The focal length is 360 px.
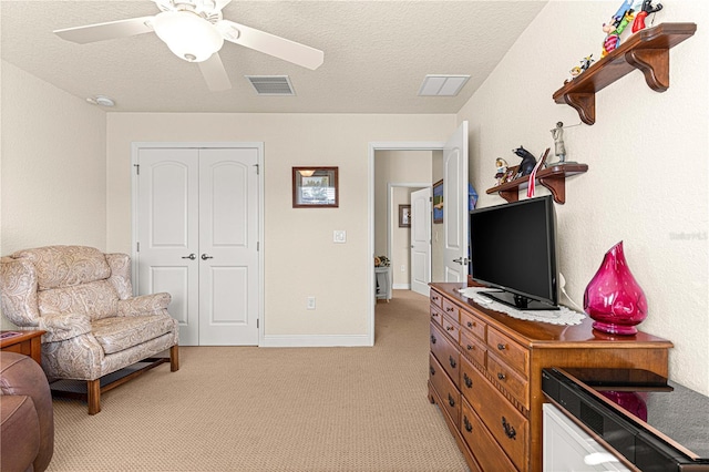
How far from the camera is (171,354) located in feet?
10.2

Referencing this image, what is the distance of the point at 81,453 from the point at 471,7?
3.21 metres

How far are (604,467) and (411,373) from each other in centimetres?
225

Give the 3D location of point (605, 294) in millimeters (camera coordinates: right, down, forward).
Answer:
(851, 197, 1232)

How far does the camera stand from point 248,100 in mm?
3432

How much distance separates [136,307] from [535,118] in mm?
3305

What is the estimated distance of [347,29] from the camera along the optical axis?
7.23ft

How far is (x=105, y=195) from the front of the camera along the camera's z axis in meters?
3.82

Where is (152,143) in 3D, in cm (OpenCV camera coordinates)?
(-211, -97, 380)

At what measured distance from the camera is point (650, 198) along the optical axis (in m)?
1.29

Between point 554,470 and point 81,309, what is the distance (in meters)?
3.21

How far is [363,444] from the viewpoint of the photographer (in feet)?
6.62

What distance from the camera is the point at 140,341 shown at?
272 centimetres

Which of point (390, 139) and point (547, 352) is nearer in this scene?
point (547, 352)

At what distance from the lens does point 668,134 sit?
121 cm

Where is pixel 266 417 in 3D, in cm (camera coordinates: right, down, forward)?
(-56, 116, 233)

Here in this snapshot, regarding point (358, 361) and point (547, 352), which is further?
point (358, 361)

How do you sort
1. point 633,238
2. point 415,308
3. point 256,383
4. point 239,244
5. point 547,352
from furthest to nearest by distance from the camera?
1. point 415,308
2. point 239,244
3. point 256,383
4. point 633,238
5. point 547,352

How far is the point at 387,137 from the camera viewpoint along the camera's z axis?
383 centimetres

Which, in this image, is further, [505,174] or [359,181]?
[359,181]

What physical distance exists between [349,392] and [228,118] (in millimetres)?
2946

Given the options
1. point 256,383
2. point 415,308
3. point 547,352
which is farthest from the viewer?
point 415,308

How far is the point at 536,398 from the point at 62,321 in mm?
2742
